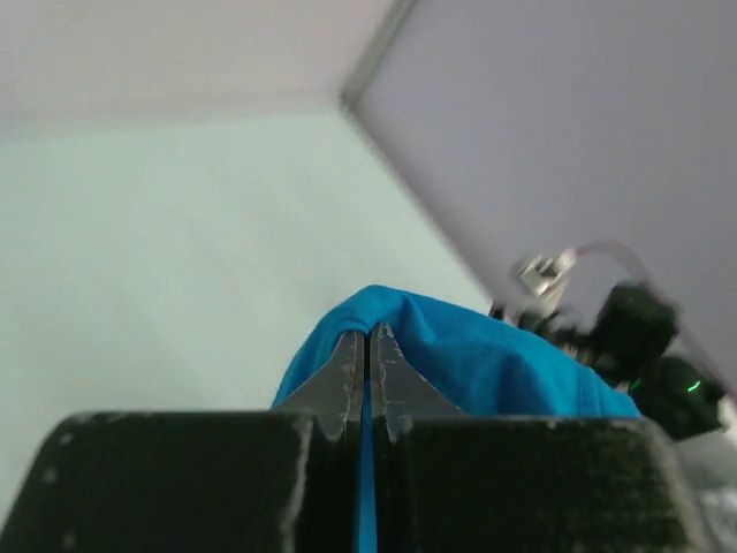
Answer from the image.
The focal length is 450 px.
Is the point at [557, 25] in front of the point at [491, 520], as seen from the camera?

No

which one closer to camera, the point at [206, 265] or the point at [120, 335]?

The point at [120, 335]

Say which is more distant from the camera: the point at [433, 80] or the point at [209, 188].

The point at [433, 80]

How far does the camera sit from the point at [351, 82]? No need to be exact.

Approximately 978 millimeters

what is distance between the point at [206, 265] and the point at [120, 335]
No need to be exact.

Approximately 149 millimeters

